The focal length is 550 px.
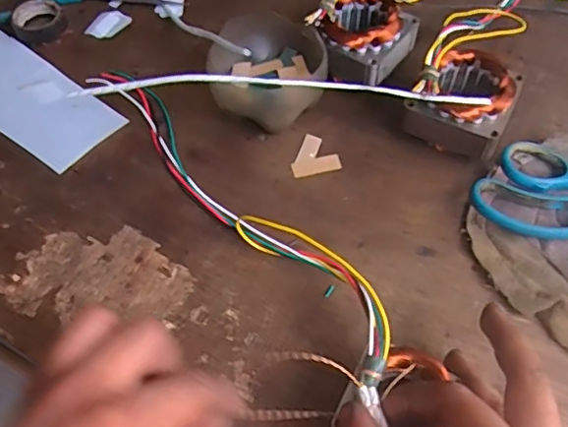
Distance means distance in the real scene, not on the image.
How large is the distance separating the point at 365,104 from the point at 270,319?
20.1 cm

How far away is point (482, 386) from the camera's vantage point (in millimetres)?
303

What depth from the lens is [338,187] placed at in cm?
41.9

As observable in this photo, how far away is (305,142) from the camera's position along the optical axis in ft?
1.448

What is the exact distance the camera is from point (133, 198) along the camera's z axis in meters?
0.412

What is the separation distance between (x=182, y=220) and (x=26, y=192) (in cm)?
12.4

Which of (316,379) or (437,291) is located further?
(437,291)

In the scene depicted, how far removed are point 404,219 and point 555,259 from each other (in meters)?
0.104

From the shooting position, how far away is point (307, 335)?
0.359 m

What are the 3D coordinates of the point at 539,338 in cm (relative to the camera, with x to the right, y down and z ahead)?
(16.3, 8.0, 35.1)

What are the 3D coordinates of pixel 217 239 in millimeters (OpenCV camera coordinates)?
(-48, 19, 396)

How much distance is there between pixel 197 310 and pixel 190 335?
1.8cm

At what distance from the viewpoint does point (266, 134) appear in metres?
0.449

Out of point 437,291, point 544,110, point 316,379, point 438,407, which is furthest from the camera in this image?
point 544,110

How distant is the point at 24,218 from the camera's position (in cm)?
40.5

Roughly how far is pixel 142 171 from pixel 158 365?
20.3cm

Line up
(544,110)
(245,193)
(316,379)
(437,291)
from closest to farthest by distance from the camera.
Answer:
1. (316,379)
2. (437,291)
3. (245,193)
4. (544,110)

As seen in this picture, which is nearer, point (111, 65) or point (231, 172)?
point (231, 172)

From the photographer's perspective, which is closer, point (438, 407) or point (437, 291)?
point (438, 407)

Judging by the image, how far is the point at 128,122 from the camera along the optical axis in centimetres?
45.2

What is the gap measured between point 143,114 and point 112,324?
23.4 cm

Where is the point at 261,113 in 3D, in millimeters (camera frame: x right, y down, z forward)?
(-17, -78, 431)

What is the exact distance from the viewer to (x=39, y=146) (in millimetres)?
437
